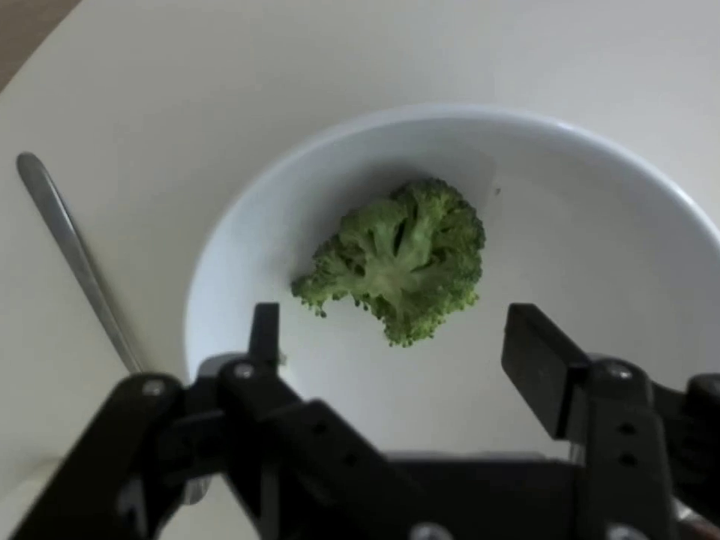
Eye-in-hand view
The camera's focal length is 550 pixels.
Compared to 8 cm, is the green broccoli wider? no
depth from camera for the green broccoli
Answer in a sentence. Measured from the camera, the green broccoli is 19.2 cm away.
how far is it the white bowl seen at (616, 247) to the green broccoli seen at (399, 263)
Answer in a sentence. The segment joining the white bowl and the green broccoli has a length of 7.0 cm.
